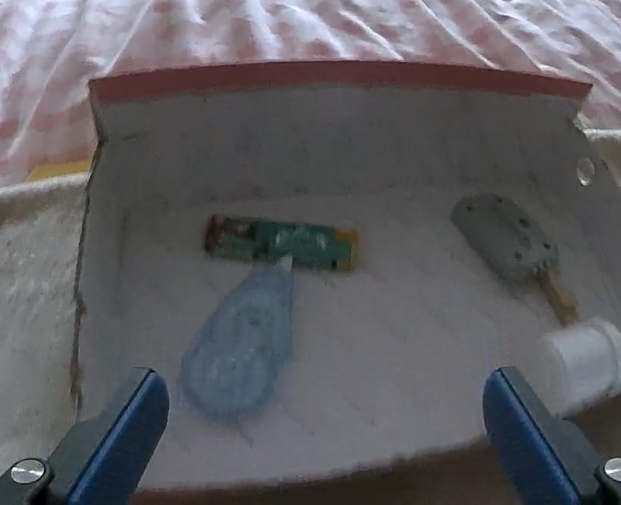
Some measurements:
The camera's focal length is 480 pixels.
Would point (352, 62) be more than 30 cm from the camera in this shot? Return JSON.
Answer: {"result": false}
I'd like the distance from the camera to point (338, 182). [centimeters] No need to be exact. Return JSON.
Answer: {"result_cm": 28}
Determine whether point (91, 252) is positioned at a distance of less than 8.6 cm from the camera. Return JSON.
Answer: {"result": false}
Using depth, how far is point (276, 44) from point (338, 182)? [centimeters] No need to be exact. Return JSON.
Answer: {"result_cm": 16}
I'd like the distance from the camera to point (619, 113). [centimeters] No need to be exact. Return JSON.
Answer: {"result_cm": 37}
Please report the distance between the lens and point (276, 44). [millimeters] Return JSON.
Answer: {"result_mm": 363}
